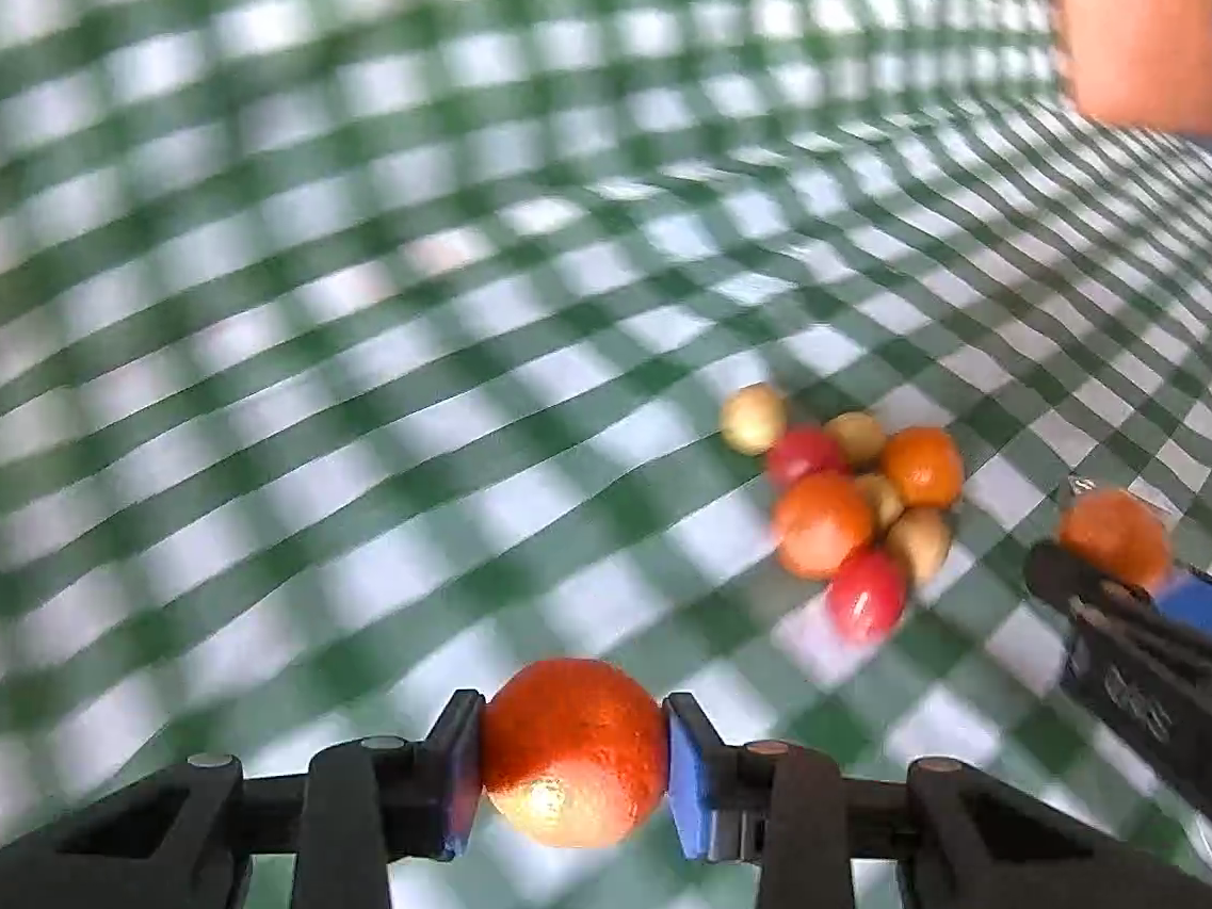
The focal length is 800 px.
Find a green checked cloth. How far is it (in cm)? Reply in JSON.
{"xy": [276, 243], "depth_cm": 37.2}
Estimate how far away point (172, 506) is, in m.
0.295
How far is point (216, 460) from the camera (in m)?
0.311
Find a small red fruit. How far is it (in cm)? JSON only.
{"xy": [868, 589], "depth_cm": 25.5}
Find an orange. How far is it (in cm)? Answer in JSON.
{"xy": [572, 739], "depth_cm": 12.7}
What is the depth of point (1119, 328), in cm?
39.3
